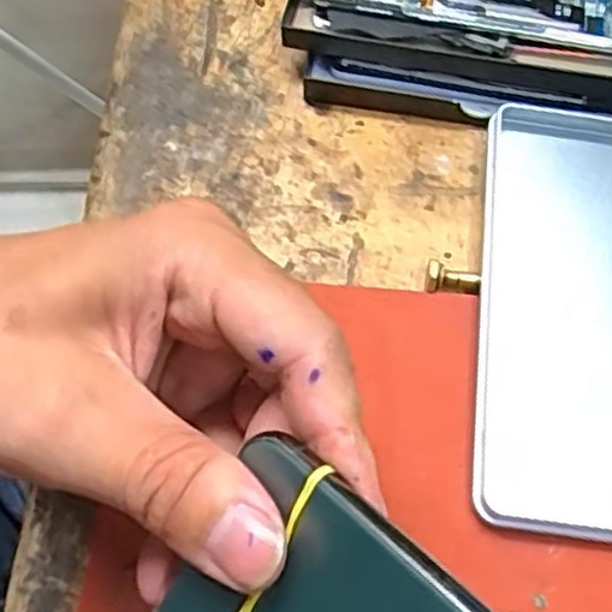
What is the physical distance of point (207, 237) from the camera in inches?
7.74

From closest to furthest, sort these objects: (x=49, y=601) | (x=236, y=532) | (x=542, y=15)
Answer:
(x=236, y=532), (x=49, y=601), (x=542, y=15)

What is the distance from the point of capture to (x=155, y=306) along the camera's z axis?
19.6 cm

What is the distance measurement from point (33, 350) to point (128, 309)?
0.023 metres

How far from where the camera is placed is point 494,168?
35.4 centimetres

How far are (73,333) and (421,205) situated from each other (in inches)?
7.81

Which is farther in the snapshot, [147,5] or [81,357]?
[147,5]

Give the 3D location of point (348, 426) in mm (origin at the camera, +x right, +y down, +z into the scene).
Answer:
(10, 27, 185)

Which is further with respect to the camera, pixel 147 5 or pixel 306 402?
pixel 147 5

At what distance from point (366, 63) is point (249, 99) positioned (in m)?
0.061

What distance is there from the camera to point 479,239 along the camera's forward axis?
347mm

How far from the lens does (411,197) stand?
1.168ft

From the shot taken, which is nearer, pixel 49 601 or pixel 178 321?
pixel 178 321

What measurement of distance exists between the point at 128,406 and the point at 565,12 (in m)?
0.287

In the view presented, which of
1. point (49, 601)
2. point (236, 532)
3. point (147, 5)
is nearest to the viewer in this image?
point (236, 532)

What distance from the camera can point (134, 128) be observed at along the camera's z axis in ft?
1.215

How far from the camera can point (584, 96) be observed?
350 millimetres

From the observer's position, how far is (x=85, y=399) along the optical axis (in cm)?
19.1

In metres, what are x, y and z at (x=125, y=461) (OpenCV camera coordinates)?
(-0.040, 0.033, 0.187)

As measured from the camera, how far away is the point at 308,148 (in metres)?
0.368

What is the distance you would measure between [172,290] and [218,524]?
5.5 centimetres

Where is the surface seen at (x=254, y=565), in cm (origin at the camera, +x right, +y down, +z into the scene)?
(-1.0, 5.4, 18.0)

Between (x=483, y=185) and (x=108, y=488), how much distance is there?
0.233 m
